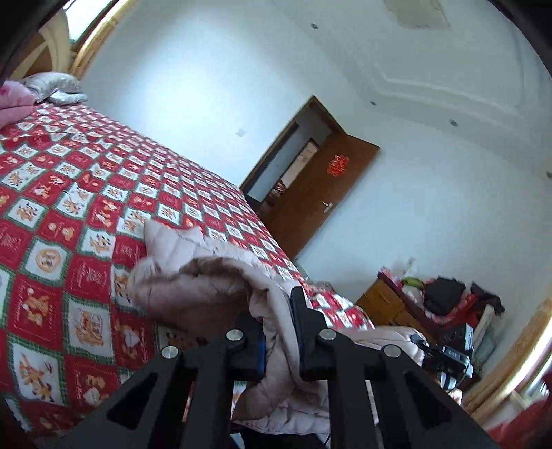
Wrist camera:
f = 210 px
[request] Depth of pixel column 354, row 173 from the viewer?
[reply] 252.5 centimeters
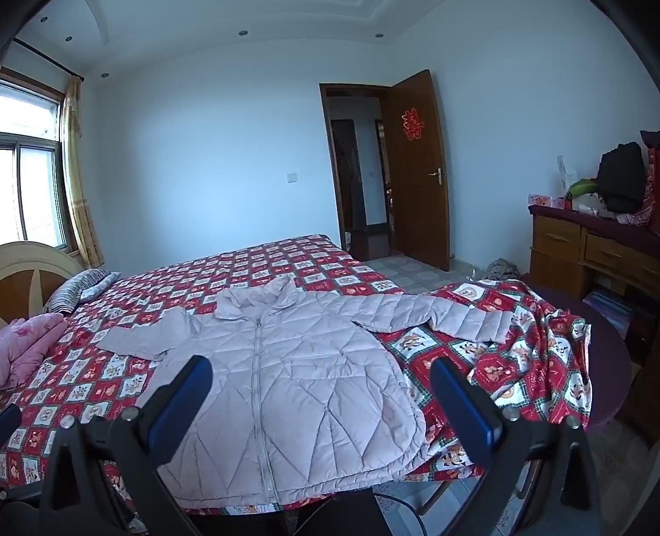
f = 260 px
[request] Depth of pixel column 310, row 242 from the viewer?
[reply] 153.7 centimeters
